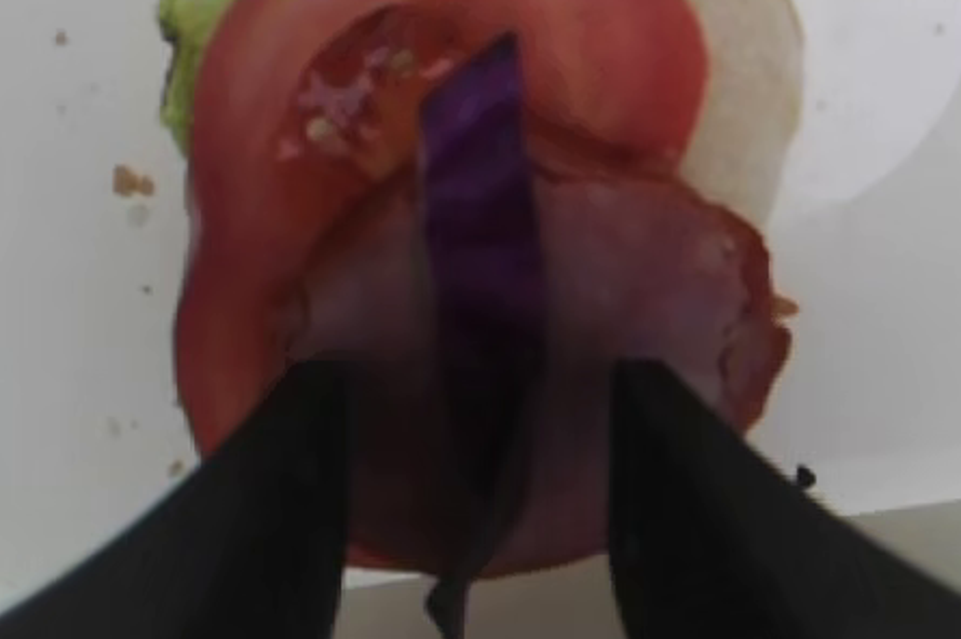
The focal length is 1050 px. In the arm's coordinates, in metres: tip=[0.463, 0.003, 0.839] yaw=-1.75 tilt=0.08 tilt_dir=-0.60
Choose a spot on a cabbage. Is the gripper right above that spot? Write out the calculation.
Cabbage: pixel (476, 268)
Spot straight below the gripper: (479, 413)
Offset right in the image ≈ 0.000 m
Offset up in the image ≈ 0.019 m
Image right, in the arm's axes = (cos(yaw), sin(yaw)) = (cos(-1.75), sin(-1.75)) = (-0.178, -0.984)
Image up, in the arm's axes = (-sin(yaw), cos(yaw)) = (0.984, -0.178)
Move = offset right × image right + offset up × image up = 0.000 × (-0.178, -0.984) + 0.019 × (0.984, -0.178) = (0.019, -0.003) m
Target = tip + move = (0.463, 0.003) + (0.019, -0.003) = (0.482, 0.000) m
Length of the move = √(0.019² + (-0.003)²) = 0.019 m
Lined up (within 0.02 m)? 0.019 < 0.02, so yes
